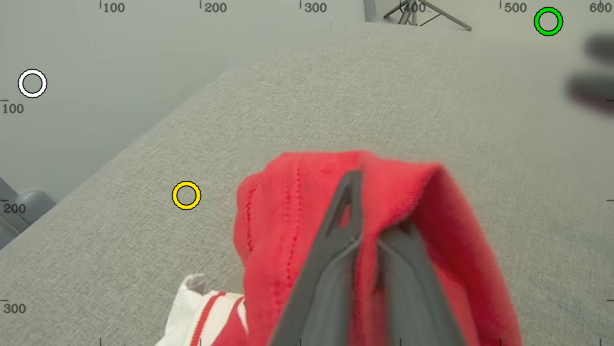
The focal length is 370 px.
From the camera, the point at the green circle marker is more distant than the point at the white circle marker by 0.939 m.
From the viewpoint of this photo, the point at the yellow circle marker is 0.303 m away.
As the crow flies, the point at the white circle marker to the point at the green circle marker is 1.797 m.
